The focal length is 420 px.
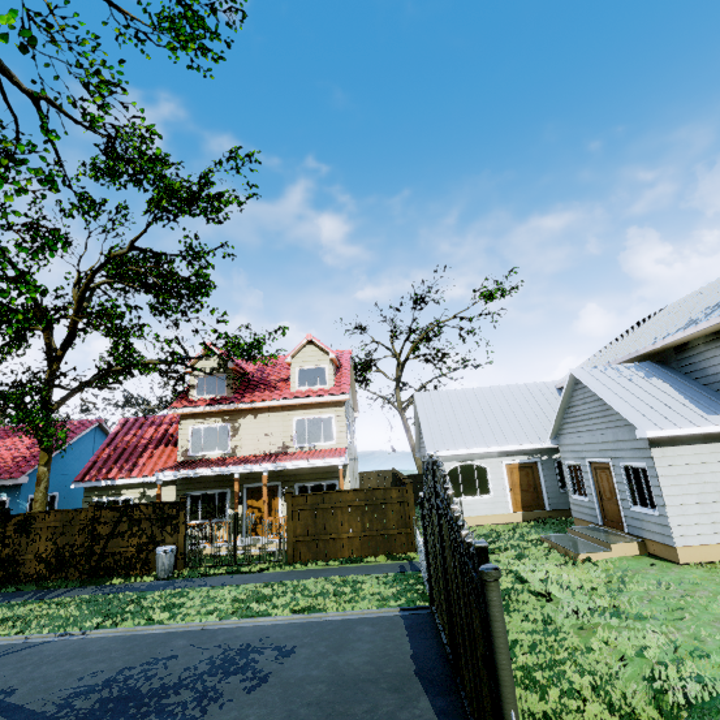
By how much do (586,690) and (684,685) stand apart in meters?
1.40

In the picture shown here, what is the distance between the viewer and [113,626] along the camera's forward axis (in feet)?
34.7

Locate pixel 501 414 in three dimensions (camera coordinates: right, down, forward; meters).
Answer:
(7.17, 2.74, 21.16)

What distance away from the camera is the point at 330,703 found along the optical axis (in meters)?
6.53

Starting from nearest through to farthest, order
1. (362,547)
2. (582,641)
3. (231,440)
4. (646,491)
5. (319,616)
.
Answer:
(582,641) < (319,616) < (646,491) < (362,547) < (231,440)

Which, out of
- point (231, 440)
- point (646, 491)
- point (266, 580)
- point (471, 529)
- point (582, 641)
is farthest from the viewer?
point (231, 440)

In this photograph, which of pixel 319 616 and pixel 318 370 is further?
pixel 318 370

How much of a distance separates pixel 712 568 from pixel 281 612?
35.1 ft

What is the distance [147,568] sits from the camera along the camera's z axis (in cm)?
1517

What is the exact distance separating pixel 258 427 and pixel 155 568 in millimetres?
6847

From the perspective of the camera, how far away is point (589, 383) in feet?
45.9

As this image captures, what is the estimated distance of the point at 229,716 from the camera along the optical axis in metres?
6.42

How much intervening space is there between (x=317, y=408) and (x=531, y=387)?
1187 cm

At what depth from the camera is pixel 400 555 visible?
14.7 metres

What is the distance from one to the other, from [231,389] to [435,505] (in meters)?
15.3

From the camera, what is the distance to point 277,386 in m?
21.0

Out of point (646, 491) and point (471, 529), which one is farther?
point (471, 529)

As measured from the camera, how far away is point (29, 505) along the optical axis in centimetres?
2111

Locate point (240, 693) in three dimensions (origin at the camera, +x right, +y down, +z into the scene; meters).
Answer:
(-1.95, 5.41, 7.05)

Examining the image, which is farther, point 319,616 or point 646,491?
point 646,491

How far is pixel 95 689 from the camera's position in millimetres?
7604

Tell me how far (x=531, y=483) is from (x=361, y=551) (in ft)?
29.7

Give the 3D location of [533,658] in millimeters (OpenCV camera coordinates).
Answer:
(2810, 4826, 6973)
